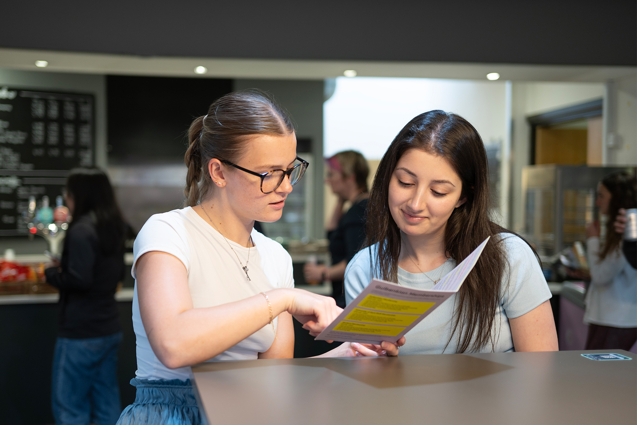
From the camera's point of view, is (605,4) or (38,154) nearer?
(605,4)

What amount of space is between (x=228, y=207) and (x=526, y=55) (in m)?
2.85

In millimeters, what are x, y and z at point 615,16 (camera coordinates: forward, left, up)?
(3416, -1976, 1307)

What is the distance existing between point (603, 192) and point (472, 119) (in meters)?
2.82

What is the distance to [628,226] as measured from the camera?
9.70ft

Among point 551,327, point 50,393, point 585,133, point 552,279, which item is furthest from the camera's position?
point 585,133

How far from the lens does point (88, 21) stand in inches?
118

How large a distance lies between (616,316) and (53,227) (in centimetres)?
360

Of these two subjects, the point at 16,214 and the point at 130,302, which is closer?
the point at 130,302

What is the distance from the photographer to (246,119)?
121cm

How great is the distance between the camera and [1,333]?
10.6 feet

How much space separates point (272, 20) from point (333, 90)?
2.88 m

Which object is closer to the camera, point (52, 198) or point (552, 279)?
point (552, 279)

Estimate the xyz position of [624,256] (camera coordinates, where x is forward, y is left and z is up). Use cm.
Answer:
(301, -179, -26)

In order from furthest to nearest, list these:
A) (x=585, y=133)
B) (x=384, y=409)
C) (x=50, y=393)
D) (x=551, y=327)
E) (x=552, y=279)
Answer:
1. (x=585, y=133)
2. (x=552, y=279)
3. (x=50, y=393)
4. (x=551, y=327)
5. (x=384, y=409)

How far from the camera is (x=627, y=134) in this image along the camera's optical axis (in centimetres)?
373

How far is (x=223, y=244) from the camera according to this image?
1.22 m

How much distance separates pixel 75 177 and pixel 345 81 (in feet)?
11.6

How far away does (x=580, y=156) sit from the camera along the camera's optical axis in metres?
5.05

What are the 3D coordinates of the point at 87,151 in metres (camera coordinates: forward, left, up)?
(5.27, 2.38, 0.63)

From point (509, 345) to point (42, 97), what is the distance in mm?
5096

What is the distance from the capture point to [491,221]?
4.95 feet

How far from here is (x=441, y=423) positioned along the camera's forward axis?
26.9 inches
